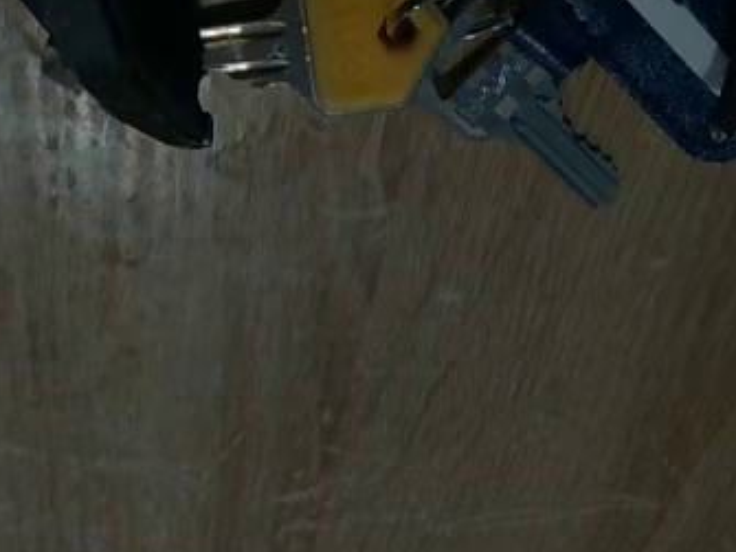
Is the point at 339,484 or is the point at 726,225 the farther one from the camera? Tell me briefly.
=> the point at 339,484
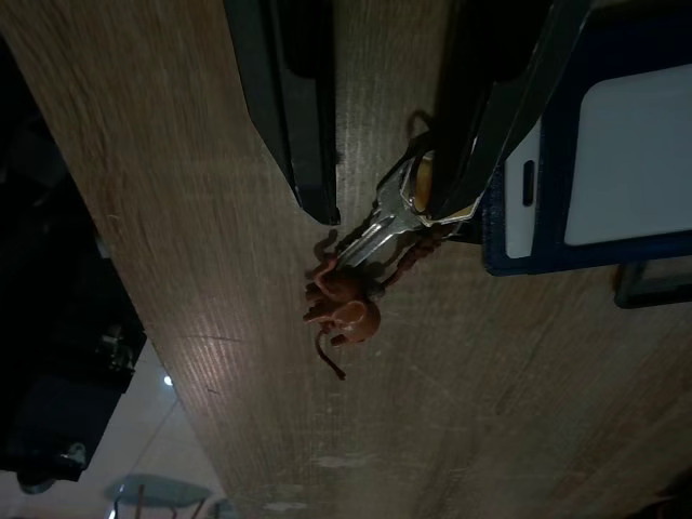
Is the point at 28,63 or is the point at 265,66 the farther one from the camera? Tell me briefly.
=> the point at 28,63
